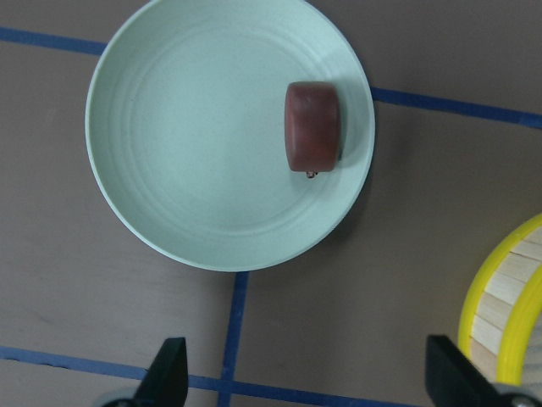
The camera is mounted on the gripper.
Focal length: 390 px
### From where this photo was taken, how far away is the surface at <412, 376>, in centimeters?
Roughly 30.7 centimeters.

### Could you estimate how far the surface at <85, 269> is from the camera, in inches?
Roughly 11.8 inches from the viewpoint.

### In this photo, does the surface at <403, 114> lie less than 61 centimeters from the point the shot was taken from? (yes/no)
yes

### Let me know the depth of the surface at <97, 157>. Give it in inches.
Approximately 10.9 inches.

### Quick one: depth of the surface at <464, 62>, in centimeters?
29.6 centimeters from the camera.

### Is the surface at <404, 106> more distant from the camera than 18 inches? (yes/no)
no

